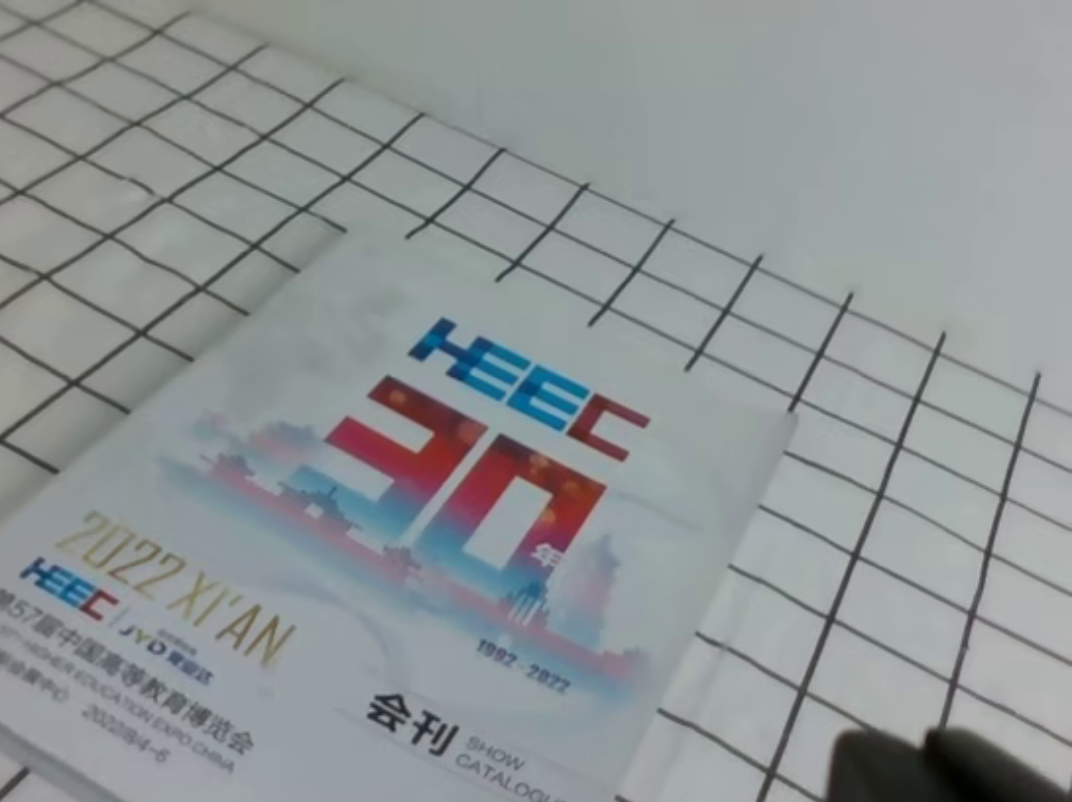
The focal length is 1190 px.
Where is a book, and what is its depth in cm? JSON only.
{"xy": [345, 571], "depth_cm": 39.9}
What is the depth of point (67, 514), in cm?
39.4
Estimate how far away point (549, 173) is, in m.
0.610
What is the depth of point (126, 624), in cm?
37.0
